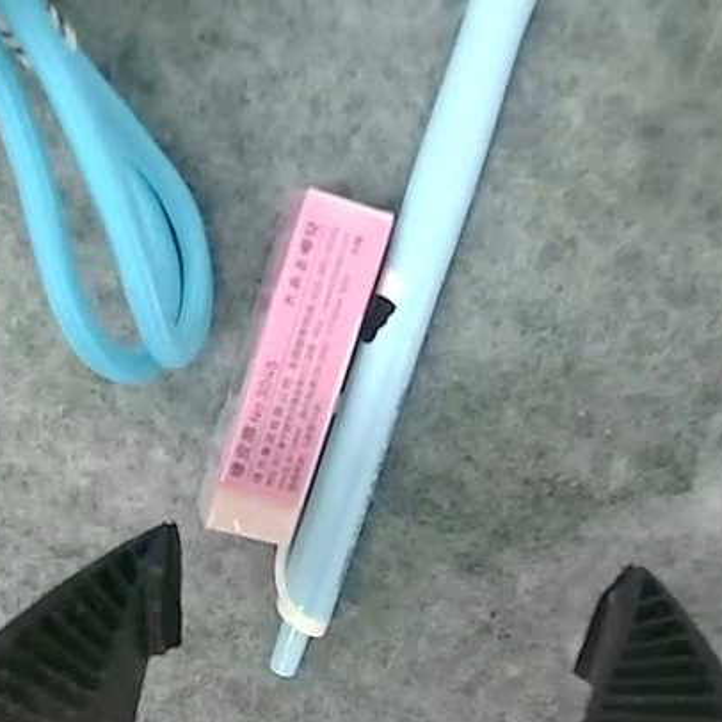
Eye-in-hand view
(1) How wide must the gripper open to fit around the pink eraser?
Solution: That'd be about 0.6 in.
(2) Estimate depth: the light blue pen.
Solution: Around 5.4 in.
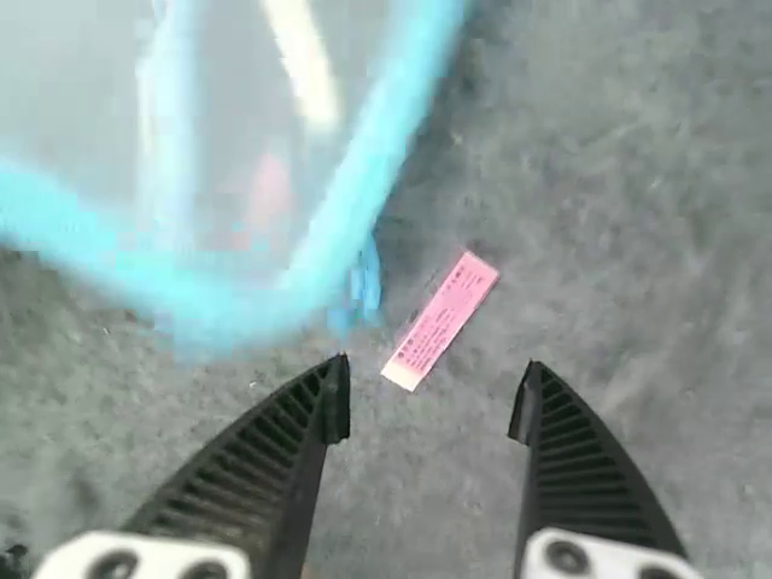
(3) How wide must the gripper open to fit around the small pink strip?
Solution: That'd be about 0.7 in.
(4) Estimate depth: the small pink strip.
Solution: Around 8.2 in.
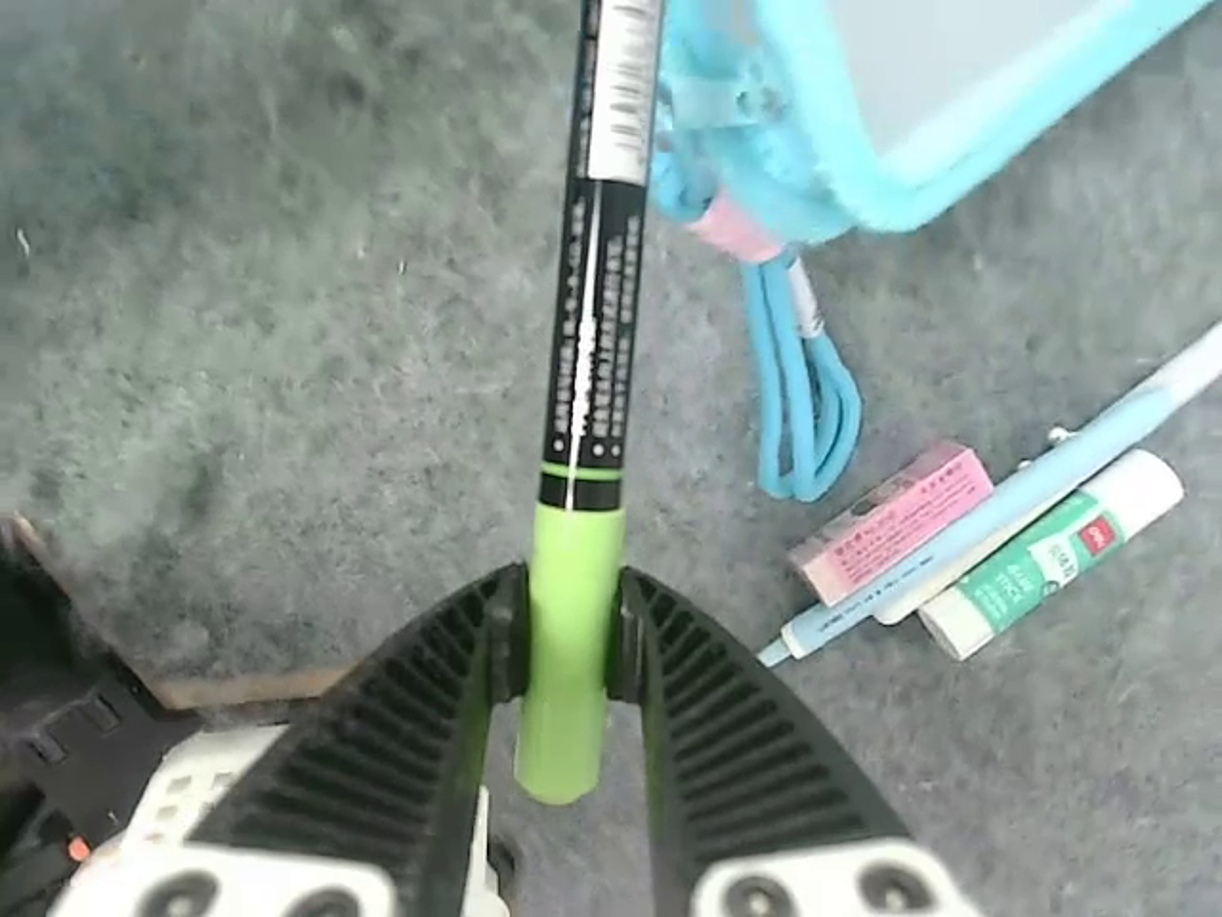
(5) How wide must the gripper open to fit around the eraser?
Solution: That'd be about 0.8 in.
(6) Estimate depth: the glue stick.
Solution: Around 9.9 in.
